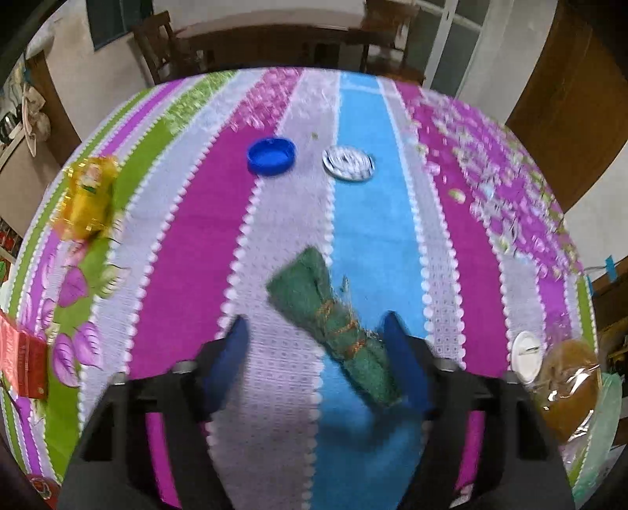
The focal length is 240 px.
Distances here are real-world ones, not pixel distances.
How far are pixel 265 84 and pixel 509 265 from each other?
1.182 feet

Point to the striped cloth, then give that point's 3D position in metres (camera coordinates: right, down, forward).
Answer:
(275, 235), at (-0.027, -0.016, 0.154)

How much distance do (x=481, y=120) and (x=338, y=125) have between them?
285 mm

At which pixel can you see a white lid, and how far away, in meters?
(348, 163), 0.183 meters

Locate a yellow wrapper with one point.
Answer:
(88, 196)

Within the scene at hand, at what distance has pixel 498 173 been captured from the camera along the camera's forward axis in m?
0.21

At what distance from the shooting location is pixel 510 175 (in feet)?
0.72

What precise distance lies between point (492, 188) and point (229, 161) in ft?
0.86

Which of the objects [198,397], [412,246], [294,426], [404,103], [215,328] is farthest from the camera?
[404,103]

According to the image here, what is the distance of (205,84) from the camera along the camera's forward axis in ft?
0.90

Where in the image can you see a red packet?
(22, 361)

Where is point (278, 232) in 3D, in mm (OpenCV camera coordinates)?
(-25, -18, 155)

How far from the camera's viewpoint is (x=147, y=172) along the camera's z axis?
179 millimetres

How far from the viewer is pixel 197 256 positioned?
0.14 meters

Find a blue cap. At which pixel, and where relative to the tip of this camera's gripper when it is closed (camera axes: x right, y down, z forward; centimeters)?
[271,157], offset (-3.7, -12.0, 5.5)

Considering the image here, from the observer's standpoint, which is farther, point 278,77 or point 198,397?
point 278,77

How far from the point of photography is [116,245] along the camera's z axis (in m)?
0.14

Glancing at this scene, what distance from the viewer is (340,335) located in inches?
4.25

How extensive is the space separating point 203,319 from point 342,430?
0.324ft

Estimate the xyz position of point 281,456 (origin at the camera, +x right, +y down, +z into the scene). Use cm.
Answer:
(-1.8, 10.3, 9.4)

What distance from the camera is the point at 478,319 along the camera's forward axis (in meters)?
0.13

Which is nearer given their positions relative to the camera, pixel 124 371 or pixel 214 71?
pixel 124 371
